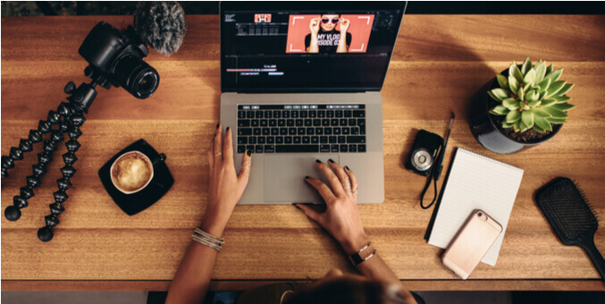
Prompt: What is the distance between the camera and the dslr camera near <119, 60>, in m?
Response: 0.718

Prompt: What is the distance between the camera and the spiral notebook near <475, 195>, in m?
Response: 0.784

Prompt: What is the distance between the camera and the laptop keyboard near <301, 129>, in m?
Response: 0.790

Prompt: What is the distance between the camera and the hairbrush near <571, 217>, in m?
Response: 0.762

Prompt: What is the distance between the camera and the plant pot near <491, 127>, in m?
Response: 0.732

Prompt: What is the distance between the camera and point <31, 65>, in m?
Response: 0.818

